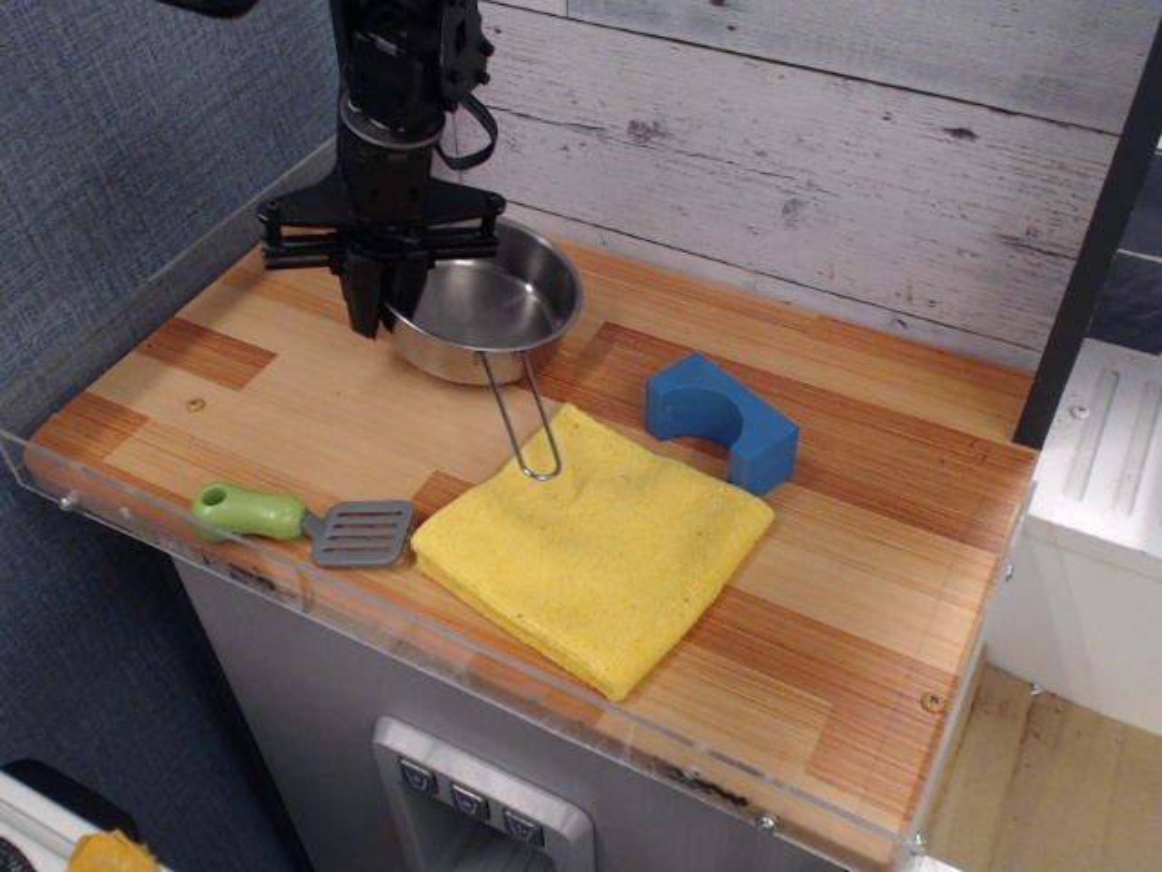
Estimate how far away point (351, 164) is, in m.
0.443
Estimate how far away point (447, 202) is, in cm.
46.7
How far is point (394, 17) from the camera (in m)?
0.404
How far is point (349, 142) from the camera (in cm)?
44.1
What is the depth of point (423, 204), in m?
0.450
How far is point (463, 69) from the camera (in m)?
0.409
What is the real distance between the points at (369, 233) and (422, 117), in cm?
7.3
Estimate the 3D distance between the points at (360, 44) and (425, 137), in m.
0.040
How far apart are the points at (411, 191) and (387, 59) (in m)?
0.059
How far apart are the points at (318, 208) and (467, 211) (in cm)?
6.1
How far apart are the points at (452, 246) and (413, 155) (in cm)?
5.9
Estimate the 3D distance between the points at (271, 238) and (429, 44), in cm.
10.7
